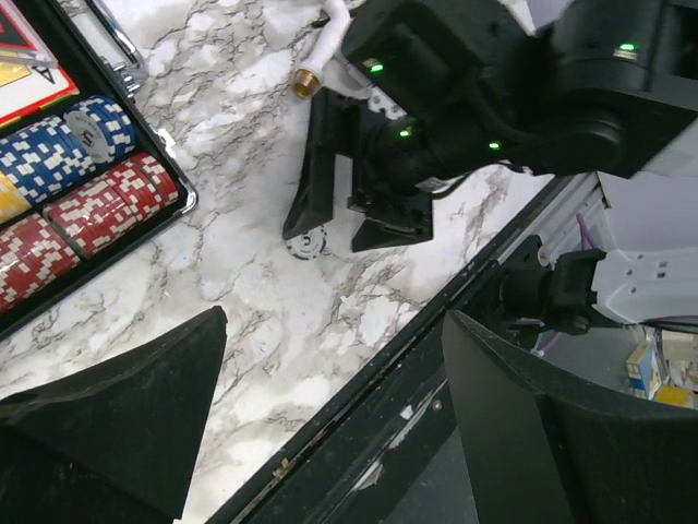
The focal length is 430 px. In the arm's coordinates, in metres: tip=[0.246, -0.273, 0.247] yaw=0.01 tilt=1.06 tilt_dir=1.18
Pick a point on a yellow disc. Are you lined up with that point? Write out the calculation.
Yellow disc: pixel (13, 204)
Spot straight below the gripper: (178, 304)
Error right in the image ~ -0.104 m
Error up in the image ~ 0.061 m
Image right, in the arm's axes = (cos(yaw), sin(yaw)) = (cos(0.01), sin(0.01)) = (1.000, 0.010)
Image up, in the arm's axes = (-sin(yaw), cos(yaw)) = (-0.010, 1.000)
Move = error right * image right + error up * image up = -0.104 * (1.000, 0.010) + 0.061 * (-0.010, 1.000) = (-0.105, 0.060) m
New position = tip + move = (0.246, -0.273) + (-0.105, 0.060) = (0.141, -0.213) m
Distance to move = sqrt((-0.105)**2 + 0.060**2) = 0.121 m
Lined up (within 0.02 m)? 0.121 >= 0.02, so no
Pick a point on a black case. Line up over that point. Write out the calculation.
Black case: pixel (95, 79)
Spot straight below the gripper: (178, 304)
Error right in the image ~ -0.066 m
Error up in the image ~ 0.147 m
Image right, in the arm's axes = (cos(yaw), sin(yaw)) = (cos(0.01), sin(0.01)) = (1.000, 0.010)
Image up, in the arm's axes = (-sin(yaw), cos(yaw)) = (-0.010, 1.000)
Move = error right * image right + error up * image up = -0.066 * (1.000, 0.010) + 0.147 * (-0.010, 1.000) = (-0.067, 0.146) m
New position = tip + move = (0.246, -0.273) + (-0.067, 0.146) = (0.179, -0.127) m
Distance to move = sqrt((-0.067)**2 + 0.146**2) = 0.161 m
Lined up already (within 0.02 m)? 0.161 >= 0.02, so no
